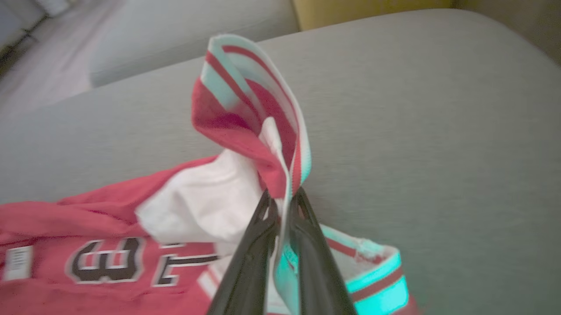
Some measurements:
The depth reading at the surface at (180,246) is 18.6cm.
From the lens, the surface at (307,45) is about 30.9cm away.
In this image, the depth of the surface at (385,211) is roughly 17.5cm.
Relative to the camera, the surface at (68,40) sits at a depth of 166.5cm.
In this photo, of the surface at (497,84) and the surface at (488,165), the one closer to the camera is the surface at (488,165).
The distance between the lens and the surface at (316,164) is 20.4cm.
